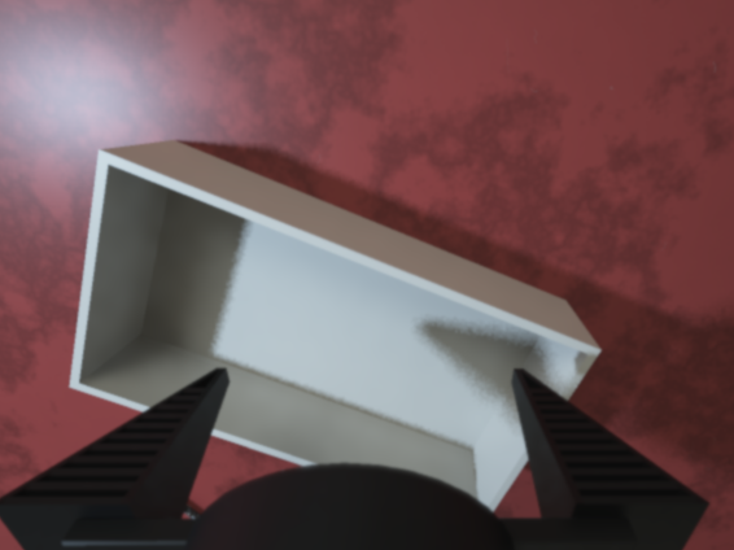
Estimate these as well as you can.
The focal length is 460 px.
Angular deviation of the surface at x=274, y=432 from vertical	0°
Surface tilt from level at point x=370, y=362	0°
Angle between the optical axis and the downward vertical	21°
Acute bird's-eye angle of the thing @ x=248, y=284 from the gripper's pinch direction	22°
